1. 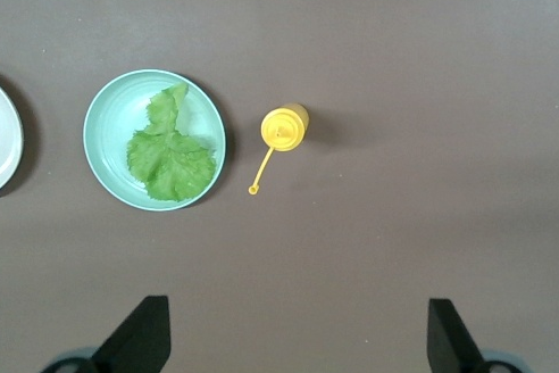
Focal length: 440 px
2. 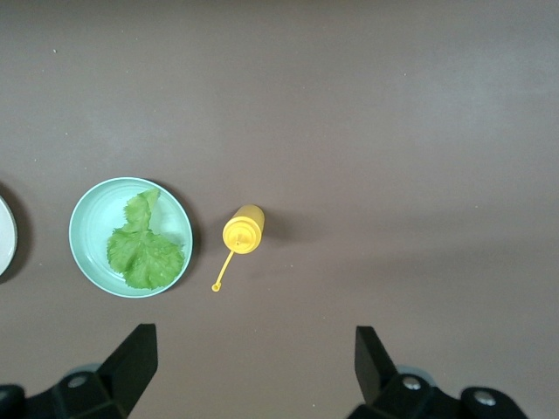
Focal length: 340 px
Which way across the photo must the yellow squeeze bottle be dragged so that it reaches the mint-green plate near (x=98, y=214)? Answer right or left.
left
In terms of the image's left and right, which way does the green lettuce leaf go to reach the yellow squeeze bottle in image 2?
right
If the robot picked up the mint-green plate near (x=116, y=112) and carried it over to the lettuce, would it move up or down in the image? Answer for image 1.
down
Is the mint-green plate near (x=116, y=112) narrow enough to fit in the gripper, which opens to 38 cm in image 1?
Yes.
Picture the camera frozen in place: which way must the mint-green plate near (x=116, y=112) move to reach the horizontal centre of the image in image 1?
right
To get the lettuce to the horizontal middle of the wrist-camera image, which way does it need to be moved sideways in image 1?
right
